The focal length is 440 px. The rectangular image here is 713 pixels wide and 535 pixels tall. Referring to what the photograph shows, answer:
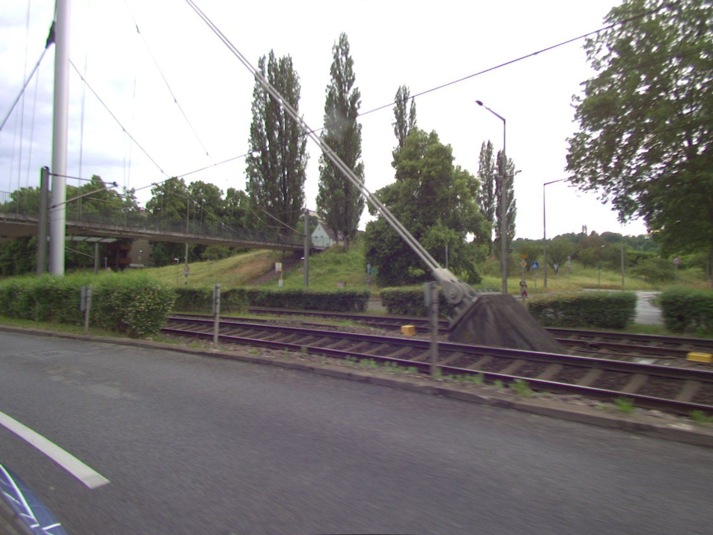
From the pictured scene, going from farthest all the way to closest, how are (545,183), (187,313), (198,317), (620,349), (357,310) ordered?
(545,183) → (357,310) → (187,313) → (198,317) → (620,349)

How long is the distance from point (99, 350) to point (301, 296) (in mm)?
13755

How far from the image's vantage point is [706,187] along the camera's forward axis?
21.1 meters

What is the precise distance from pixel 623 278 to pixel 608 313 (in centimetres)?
5721

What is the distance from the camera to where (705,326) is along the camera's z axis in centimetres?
1190

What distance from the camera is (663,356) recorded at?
9097 mm

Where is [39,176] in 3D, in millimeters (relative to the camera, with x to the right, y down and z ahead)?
(-11187, -3126, 16031)

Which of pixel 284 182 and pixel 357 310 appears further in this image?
pixel 284 182

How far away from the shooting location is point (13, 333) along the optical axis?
42.0 ft

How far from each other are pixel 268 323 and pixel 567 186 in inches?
873

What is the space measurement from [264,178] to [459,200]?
3164 centimetres

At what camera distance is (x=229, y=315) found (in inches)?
686

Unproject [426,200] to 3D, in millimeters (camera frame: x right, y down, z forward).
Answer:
(6860, -6284, 42931)

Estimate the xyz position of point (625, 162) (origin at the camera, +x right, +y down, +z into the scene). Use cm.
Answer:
(1413, -534, 2295)

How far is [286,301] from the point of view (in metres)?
24.0

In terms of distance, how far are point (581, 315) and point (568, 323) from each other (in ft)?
1.61

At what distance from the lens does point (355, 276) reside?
1873 inches

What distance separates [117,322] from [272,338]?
13.4ft

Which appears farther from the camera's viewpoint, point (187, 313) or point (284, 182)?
point (284, 182)

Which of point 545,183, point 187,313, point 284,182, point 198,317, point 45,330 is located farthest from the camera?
point 284,182

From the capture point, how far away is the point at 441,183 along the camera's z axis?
44606 millimetres

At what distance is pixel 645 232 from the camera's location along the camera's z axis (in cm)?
4847

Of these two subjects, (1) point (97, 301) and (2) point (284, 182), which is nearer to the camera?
(1) point (97, 301)
